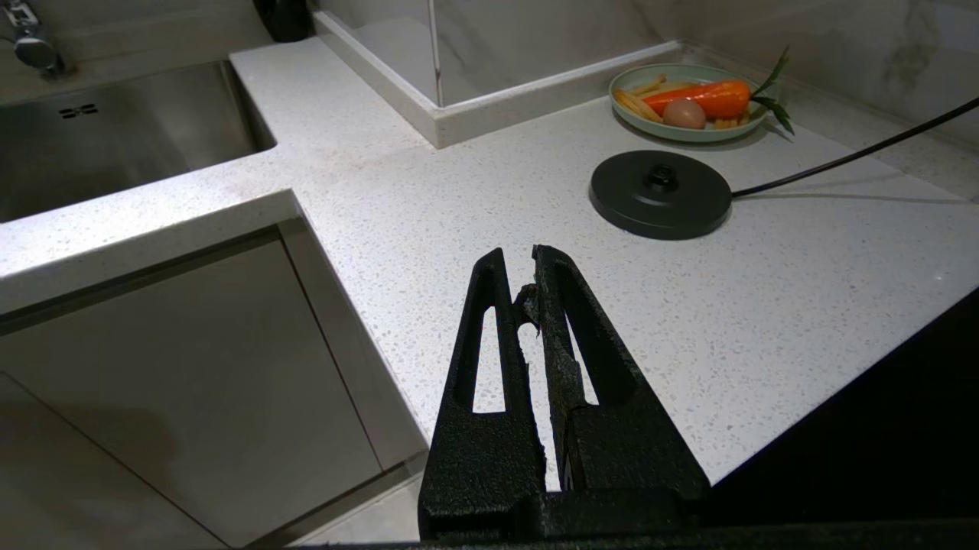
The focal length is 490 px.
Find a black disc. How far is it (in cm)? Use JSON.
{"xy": [661, 193], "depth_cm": 50.5}
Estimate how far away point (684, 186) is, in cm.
51.0
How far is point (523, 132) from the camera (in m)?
0.638
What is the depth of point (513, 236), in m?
0.489
